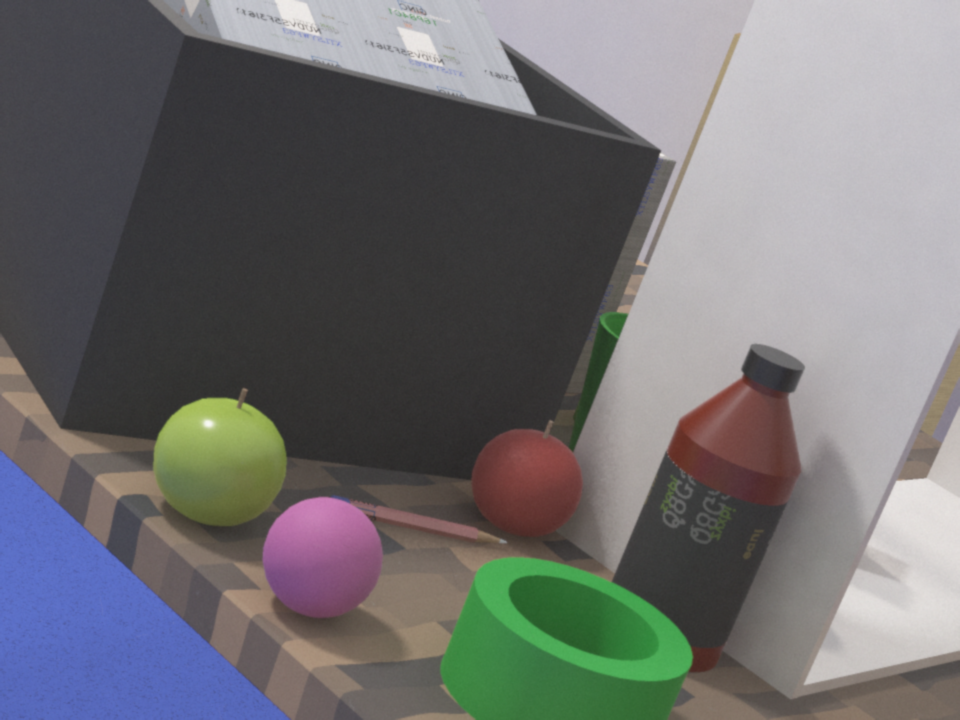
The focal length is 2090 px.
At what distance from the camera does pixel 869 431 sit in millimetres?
1071

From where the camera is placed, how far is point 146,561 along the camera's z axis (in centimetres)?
102.8

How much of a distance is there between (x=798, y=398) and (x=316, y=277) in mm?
265

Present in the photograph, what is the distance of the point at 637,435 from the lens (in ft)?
3.83

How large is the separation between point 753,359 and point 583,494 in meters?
0.17

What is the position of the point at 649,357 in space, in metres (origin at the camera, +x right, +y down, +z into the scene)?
(0.094, -0.001, 1.163)

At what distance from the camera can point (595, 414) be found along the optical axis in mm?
1187

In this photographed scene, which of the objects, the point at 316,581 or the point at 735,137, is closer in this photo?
the point at 316,581

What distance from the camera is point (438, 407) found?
47.22 inches

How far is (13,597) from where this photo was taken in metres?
2.65

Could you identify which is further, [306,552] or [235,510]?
[235,510]

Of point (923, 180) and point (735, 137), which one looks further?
point (735, 137)

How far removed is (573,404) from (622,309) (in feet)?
0.95

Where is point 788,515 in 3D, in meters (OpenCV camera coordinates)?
(0.163, 0.082, 1.103)

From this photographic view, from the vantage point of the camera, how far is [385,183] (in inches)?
44.01

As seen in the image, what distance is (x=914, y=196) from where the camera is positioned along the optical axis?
3.458 ft

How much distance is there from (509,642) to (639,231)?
1.749 ft

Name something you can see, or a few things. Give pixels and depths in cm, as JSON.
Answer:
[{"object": "ball", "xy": [322, 557], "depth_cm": 96.3}, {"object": "pencil", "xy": [421, 522], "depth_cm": 113.2}]
